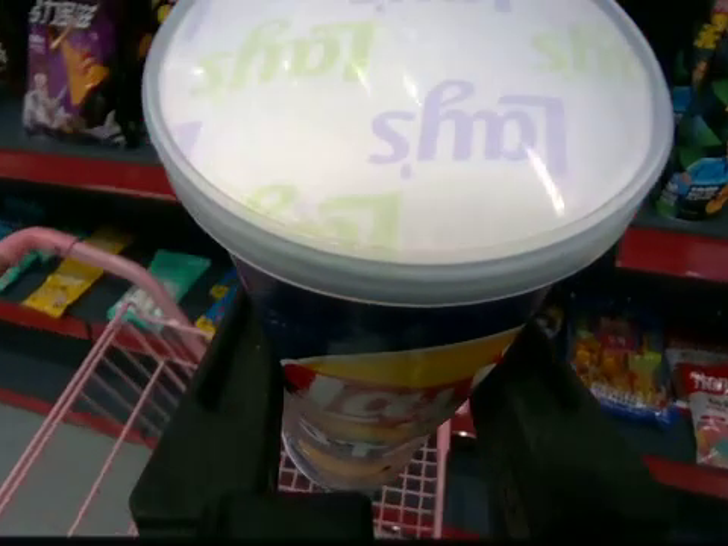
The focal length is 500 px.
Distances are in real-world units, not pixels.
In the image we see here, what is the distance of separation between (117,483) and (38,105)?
3.100 feet

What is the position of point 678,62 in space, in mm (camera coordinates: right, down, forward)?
(310, -208, 510)

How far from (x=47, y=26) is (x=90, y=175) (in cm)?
20.7

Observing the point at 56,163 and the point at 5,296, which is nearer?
the point at 56,163

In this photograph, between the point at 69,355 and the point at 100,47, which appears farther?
the point at 69,355

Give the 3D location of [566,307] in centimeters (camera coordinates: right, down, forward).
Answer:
(36.5, 6.2, 91.8)

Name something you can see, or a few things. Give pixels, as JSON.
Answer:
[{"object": "white lid", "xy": [410, 137]}]

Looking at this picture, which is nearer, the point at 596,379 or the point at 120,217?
the point at 596,379

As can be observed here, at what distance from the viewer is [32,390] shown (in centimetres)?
136.8

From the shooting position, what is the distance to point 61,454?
1.302 meters

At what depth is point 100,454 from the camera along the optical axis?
1.295 metres

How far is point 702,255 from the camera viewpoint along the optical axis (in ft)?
1.634

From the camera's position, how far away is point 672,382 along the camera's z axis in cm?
82.4

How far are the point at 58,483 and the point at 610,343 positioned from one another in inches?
53.35

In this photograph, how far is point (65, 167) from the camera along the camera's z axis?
0.691 m

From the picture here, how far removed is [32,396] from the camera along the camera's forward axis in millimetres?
1355

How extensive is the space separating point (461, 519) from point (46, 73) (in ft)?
3.701

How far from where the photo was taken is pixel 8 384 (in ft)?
4.554
